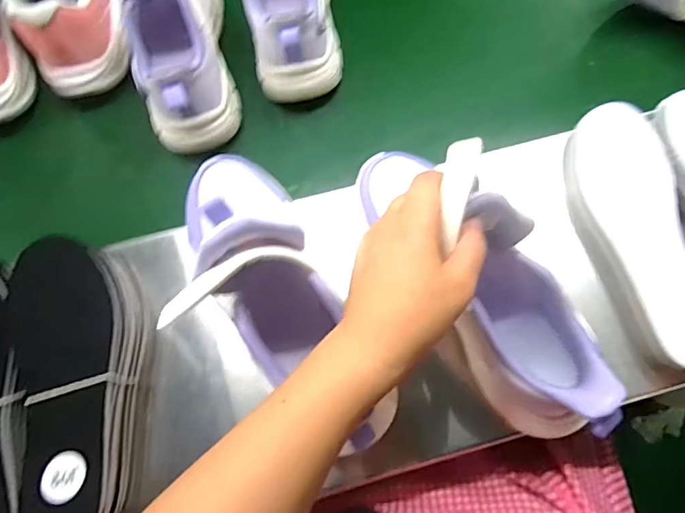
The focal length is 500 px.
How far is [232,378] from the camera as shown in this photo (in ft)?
1.395

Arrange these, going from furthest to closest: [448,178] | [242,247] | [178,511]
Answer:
[242,247] → [448,178] → [178,511]

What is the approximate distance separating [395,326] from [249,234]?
10.7 centimetres

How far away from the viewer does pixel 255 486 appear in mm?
236

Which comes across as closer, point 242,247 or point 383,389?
point 383,389

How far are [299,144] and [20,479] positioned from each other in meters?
0.341

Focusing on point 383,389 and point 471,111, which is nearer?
point 383,389

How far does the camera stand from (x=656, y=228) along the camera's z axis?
0.405 metres

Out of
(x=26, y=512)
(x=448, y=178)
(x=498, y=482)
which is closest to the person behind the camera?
(x=448, y=178)

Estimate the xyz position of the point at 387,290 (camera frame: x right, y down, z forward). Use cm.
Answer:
(2.4, 1.7, 26.9)

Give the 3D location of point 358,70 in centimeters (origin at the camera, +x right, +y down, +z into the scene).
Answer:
(1.7, -19.9, 52.2)

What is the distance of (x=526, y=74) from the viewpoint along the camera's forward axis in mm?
520

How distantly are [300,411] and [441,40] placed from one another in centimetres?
43.5

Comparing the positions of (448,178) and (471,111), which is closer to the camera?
(448,178)

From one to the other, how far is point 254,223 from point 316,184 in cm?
20.1

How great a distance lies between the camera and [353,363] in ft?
0.852

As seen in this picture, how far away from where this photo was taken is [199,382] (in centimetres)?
42.5

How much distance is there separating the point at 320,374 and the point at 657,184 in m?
0.343

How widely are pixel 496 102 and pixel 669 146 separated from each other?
174mm

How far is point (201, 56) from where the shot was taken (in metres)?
0.448

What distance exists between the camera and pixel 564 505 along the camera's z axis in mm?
434

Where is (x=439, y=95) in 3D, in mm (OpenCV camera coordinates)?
(105, -174, 527)

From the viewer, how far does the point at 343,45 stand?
52.4 centimetres
